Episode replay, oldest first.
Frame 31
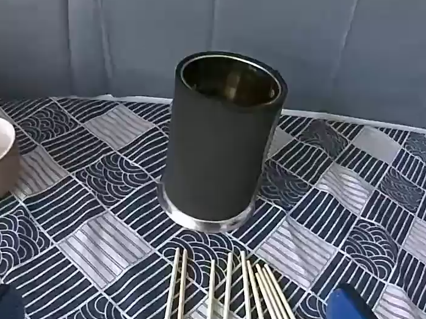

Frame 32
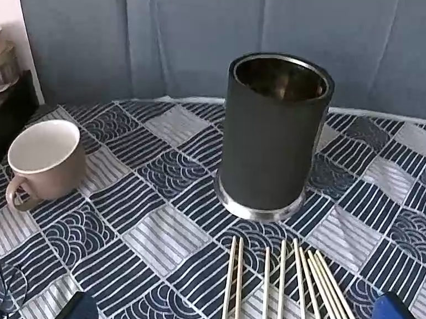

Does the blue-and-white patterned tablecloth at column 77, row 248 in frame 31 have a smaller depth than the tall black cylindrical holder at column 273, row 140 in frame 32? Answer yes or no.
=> no
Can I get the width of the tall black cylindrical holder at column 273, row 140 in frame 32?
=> 9.9 centimeters
